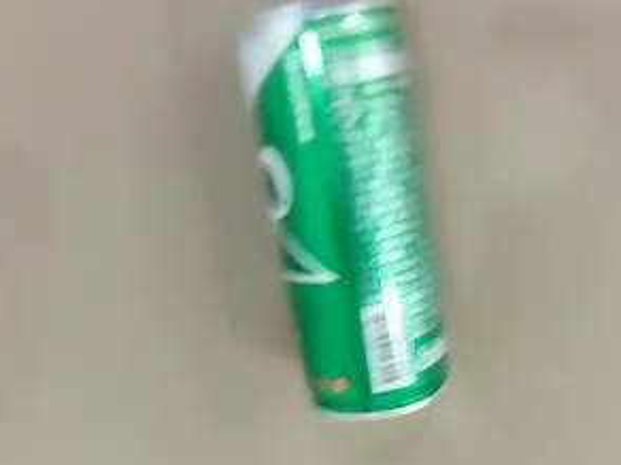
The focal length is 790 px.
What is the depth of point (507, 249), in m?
0.272
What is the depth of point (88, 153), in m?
0.296
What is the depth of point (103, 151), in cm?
29.4
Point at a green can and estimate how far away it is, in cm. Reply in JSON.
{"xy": [326, 64], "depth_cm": 21.5}
